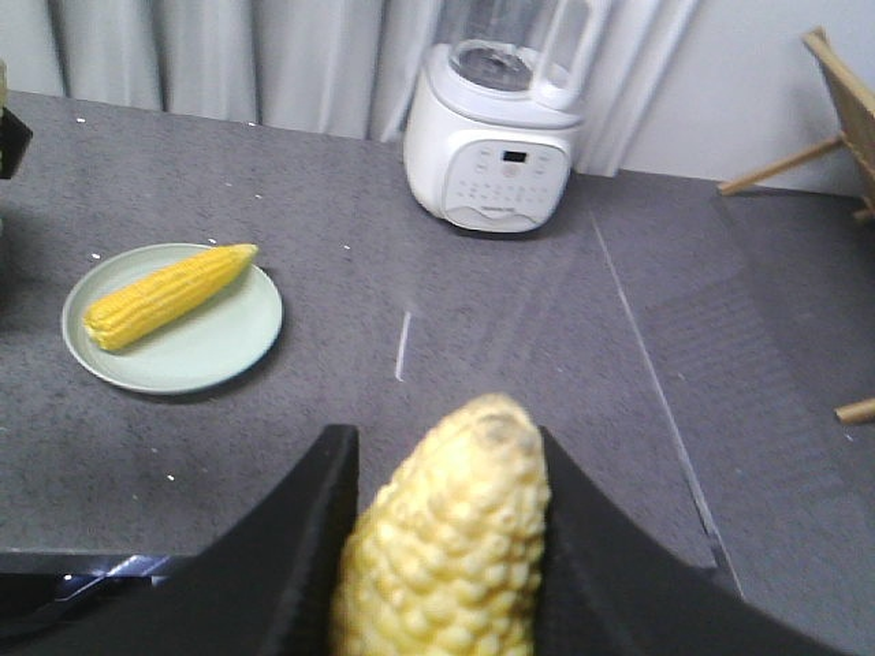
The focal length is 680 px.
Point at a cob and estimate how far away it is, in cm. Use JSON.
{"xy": [138, 308], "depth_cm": 61.2}
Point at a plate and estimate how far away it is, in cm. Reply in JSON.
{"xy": [201, 349], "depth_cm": 64.4}
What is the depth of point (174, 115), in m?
0.920
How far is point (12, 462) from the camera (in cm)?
53.9
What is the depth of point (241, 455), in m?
0.583
